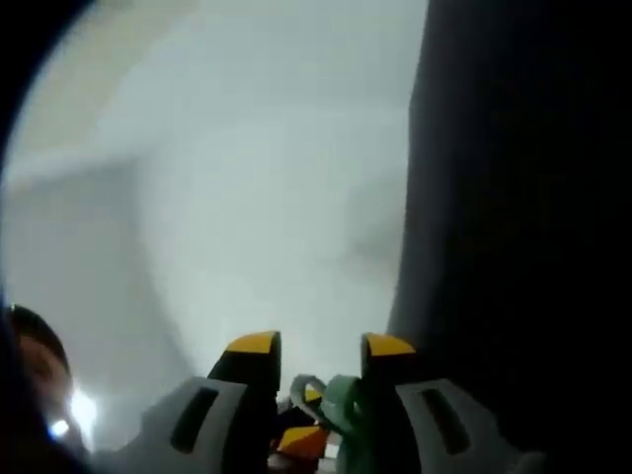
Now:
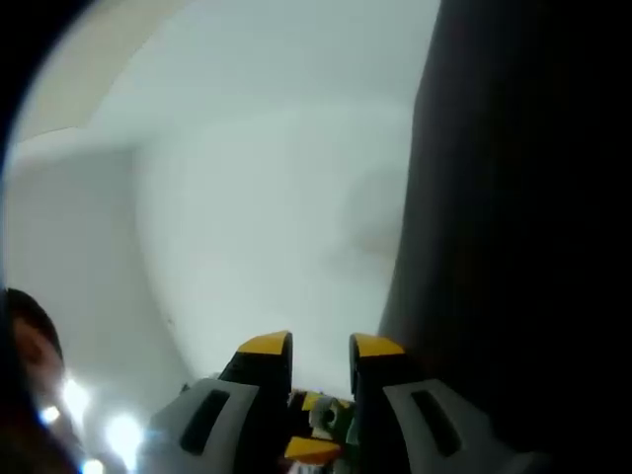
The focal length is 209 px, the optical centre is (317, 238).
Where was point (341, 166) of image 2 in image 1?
[340, 171]
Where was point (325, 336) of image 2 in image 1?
[330, 341]
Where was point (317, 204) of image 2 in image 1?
[318, 210]
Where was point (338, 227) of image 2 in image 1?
[339, 232]
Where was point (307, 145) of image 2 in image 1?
[306, 152]
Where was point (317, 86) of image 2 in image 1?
[313, 92]
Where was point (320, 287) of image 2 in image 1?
[324, 293]
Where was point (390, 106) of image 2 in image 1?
[386, 109]
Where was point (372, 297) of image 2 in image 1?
[376, 300]
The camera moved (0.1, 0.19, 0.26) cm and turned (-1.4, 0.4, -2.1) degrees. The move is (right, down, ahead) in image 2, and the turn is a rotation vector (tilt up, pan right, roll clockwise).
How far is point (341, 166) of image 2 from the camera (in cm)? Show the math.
Match in image 1: (340, 171)
Lens distortion: small
Without the rotation = (340, 171) rotated by (1.4, -0.4, 2.1) degrees = (341, 166)
Shift in x = 341 − 341 = 0 px, too small to triangulate
Depth ≈ 60.4 cm
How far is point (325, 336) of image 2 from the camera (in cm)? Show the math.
Match in image 1: (330, 341)
Lens distortion: too large to triangulate
Depth ≈ 84.3 cm
